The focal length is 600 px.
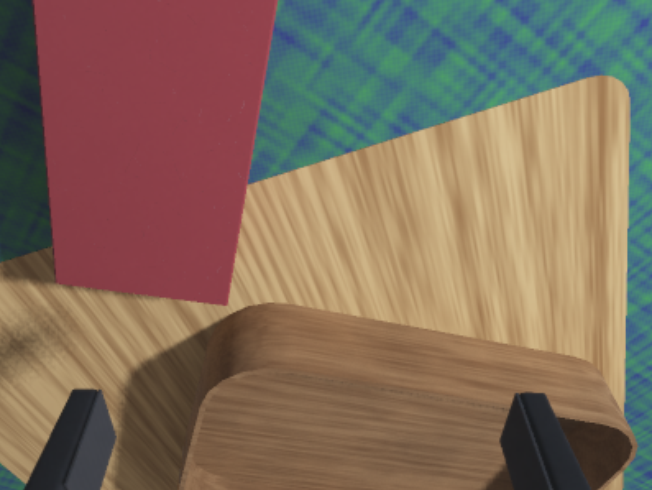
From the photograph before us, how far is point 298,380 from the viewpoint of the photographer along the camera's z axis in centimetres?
33.3

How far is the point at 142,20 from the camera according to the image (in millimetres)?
182

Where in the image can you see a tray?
[373,439]

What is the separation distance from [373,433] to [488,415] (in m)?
0.071

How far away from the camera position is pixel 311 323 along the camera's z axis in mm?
294

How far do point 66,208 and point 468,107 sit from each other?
6.34 inches

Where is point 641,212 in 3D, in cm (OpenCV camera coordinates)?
(14.4, -1.4, 28.0)

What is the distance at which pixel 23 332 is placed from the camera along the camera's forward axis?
30.3cm

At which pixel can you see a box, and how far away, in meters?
(151,74), 0.192 meters

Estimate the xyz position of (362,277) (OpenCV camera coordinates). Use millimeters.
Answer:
(17, 16, 293)

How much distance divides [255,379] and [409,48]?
19.3 centimetres

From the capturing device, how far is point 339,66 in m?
0.231

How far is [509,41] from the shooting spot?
9.03 inches

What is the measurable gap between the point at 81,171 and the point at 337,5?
109 millimetres

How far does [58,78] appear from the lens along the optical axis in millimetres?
191

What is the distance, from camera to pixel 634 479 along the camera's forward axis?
1.376 feet
